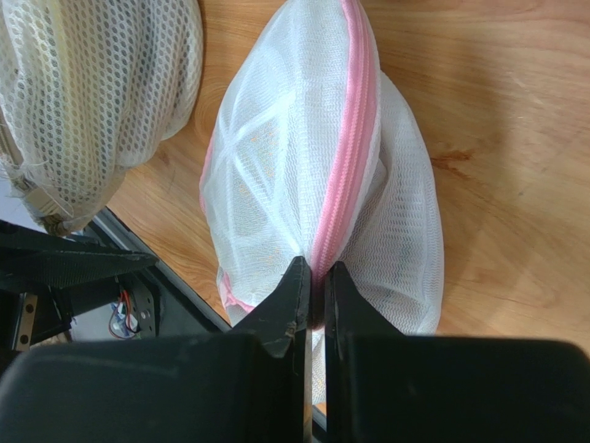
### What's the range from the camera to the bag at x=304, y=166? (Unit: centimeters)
Roughly 13.2 cm.

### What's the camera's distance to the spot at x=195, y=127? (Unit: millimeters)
Estimated at 308 mm.

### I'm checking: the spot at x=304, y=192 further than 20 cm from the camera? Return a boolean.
false

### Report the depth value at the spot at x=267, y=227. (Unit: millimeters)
Depth: 166 mm.

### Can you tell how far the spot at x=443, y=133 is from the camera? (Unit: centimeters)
Estimated at 16.5 cm.

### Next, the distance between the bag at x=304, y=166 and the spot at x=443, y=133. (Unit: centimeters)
About 7.2 cm apart.

